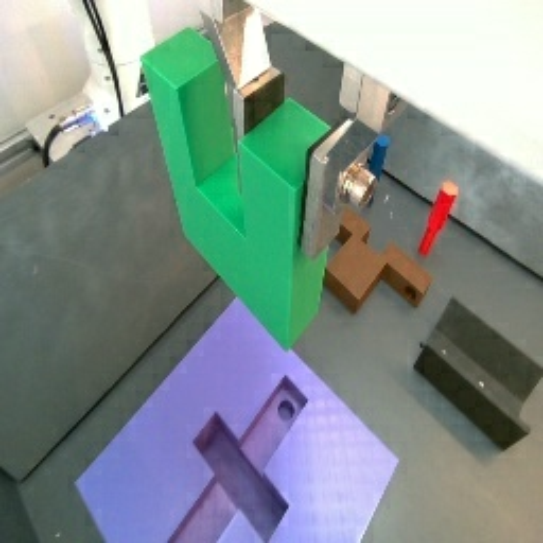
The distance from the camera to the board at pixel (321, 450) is 33.8 centimeters.
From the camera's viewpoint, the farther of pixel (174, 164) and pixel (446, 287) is pixel (446, 287).
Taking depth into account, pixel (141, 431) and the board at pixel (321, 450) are 18.8 centimeters apart.
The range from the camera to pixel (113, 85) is 53.4 centimeters.
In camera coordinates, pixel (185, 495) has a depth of 31.9 centimeters.
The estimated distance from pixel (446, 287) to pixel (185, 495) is 42.1 centimeters.
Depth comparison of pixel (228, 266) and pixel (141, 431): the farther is pixel (141, 431).
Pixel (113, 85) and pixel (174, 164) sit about 42.1 centimeters from each other.
